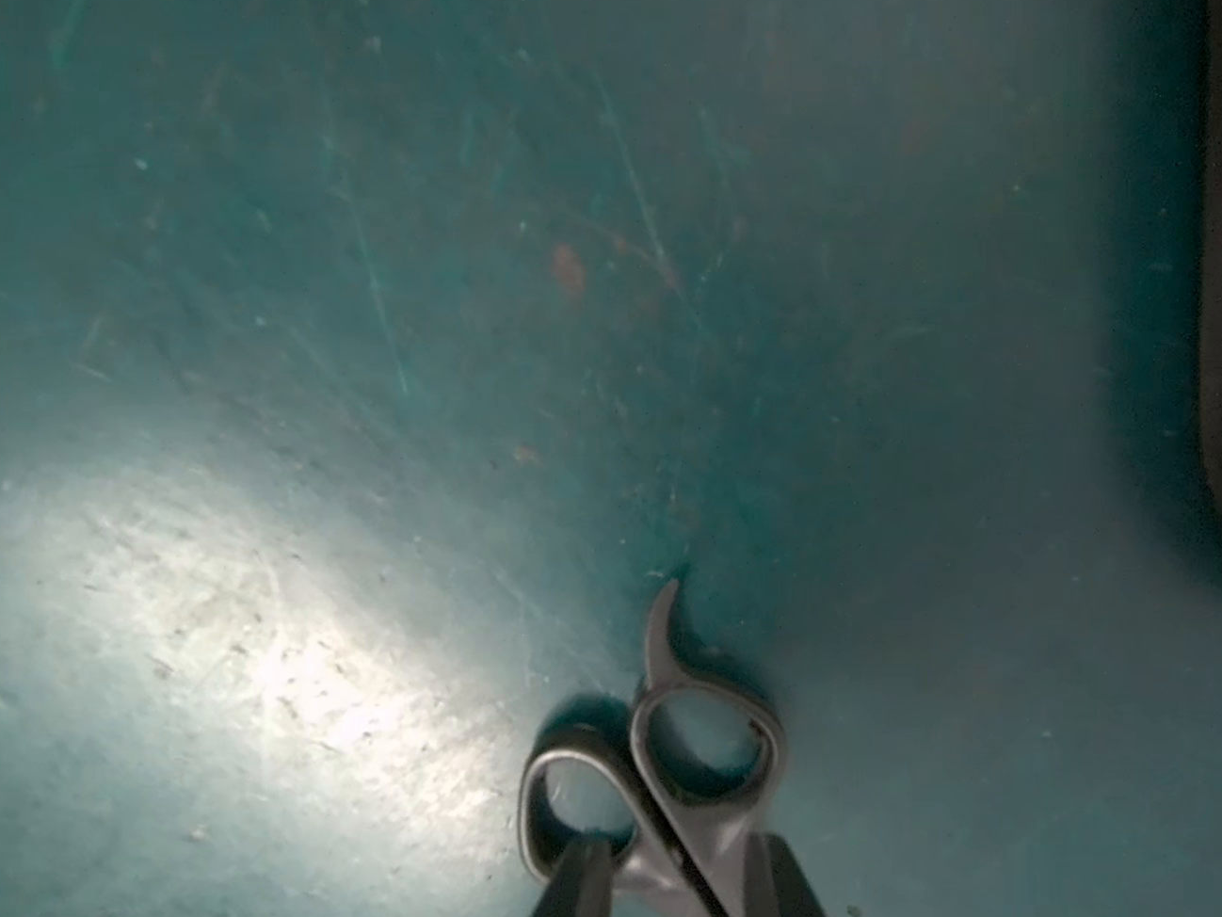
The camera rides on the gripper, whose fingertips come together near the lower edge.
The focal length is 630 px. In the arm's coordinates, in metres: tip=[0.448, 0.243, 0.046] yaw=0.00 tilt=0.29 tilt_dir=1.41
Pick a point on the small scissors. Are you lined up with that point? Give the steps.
Small scissors: at (700, 838)
Going straight down, the gripper lands at: (640, 788)
Offset right in the picture ≈ 0.012 m
Offset up in the picture ≈ -0.010 m
Picture right, in the arm's axes = (cos(yaw), sin(yaw)) = (cos(0.00), sin(0.00)) = (1.000, 0.000)
Picture up, in the arm's axes = (-sin(yaw), cos(yaw)) = (0.000, 1.000)
Move = offset right · picture right + offset up · picture up = 0.012 · (1.000, 0.000) + (-0.010) · (0.000, 1.000) = (0.012, -0.010) m
Target = tip + move = (0.448, 0.243) + (0.012, -0.010) = (0.460, 0.233) m
Length of the move = √(0.012² + (-0.010)²) = 0.016 m
Lined up (within 0.02 m)? 0.016 < 0.02, so yes
